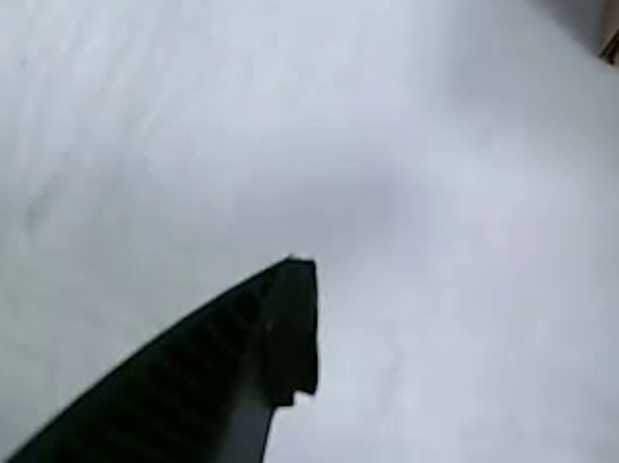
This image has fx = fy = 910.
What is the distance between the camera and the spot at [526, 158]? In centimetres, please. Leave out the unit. 18.8
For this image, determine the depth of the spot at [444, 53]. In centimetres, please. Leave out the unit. 19.4
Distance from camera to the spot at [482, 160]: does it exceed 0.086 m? yes
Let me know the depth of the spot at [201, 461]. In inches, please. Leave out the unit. 3.8
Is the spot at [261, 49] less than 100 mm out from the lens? no
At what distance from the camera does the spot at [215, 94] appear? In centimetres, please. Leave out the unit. 19.0
